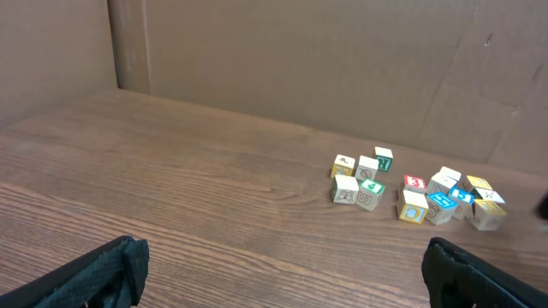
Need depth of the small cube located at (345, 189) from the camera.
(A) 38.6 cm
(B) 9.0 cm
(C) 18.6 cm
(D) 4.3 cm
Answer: A
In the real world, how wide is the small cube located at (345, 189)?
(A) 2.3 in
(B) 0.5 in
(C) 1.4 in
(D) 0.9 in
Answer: C
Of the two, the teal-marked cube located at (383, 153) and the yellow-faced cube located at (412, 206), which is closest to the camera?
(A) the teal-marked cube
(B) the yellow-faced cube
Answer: B
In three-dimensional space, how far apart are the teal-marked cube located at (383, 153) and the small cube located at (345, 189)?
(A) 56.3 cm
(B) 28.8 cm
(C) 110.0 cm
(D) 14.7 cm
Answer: D
